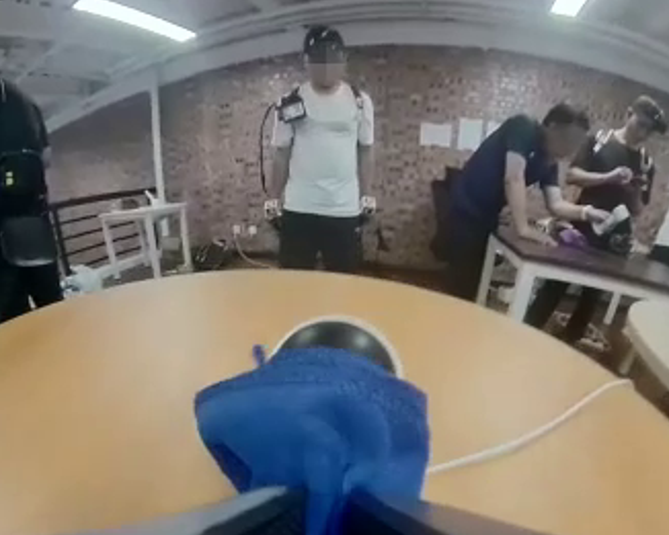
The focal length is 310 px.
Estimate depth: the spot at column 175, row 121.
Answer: 12.1 feet
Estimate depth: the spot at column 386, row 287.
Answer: 1.8 feet
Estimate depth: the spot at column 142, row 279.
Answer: 9.8 feet
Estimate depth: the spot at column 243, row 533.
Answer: 0.2 feet
